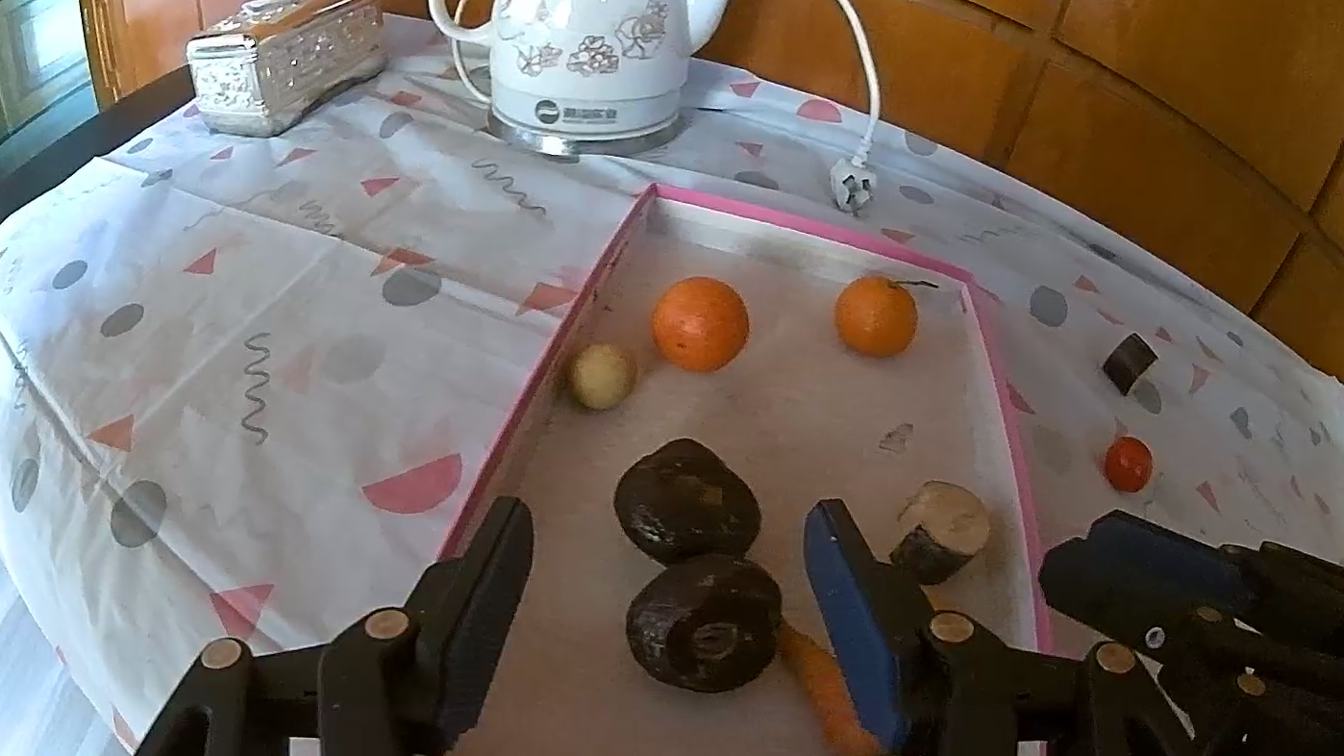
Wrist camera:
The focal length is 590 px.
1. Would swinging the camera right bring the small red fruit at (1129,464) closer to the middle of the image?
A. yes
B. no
A. yes
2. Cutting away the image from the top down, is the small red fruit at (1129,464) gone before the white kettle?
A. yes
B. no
B. no
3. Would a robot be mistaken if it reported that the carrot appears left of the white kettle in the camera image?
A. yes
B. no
A. yes
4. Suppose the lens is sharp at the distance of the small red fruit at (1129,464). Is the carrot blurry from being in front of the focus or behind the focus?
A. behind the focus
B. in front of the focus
B. in front of the focus
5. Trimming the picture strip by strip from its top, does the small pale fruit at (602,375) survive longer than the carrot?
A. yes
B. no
B. no
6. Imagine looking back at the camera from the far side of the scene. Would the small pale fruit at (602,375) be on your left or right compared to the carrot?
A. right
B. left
A. right
